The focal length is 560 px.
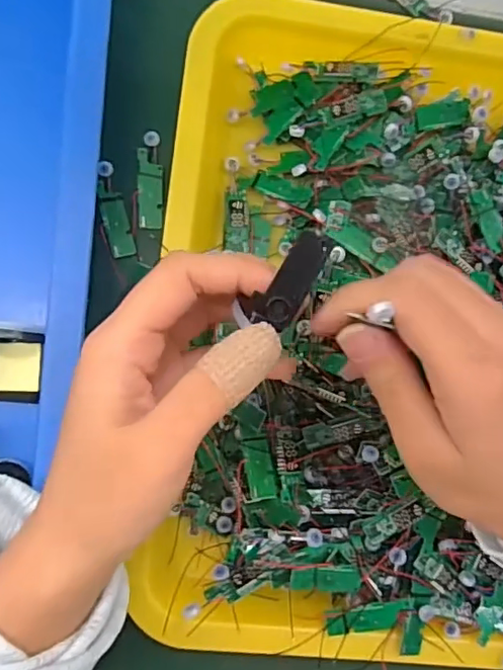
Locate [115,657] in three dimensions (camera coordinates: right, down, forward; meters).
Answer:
(-0.067, 0.162, 0.285)

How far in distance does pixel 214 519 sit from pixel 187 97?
0.712 feet

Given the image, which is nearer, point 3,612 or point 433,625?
point 3,612

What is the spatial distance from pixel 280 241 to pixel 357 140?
0.069 m

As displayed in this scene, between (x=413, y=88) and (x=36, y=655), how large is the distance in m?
0.318

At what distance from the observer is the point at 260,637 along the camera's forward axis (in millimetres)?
269

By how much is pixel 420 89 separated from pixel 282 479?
8.87 inches

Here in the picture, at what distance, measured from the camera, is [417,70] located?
0.995 feet

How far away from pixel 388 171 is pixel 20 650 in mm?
275

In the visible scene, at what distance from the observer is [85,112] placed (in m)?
0.278

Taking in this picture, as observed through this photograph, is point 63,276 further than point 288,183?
No

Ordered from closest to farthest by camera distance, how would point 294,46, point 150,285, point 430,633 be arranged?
point 150,285 < point 430,633 < point 294,46

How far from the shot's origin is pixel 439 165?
30.7cm

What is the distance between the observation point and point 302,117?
304mm

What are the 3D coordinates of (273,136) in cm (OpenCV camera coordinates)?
(1.3, -10.8, 30.8)

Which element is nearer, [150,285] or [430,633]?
[150,285]

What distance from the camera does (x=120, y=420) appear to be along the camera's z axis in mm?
180

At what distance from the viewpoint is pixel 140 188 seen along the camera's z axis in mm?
314

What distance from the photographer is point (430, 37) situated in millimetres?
290

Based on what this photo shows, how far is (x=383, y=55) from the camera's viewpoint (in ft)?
0.982

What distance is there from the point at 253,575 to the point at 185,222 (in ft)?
0.565

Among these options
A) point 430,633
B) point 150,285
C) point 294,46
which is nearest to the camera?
point 150,285

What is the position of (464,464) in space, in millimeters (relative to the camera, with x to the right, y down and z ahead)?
(71, 43, 179)
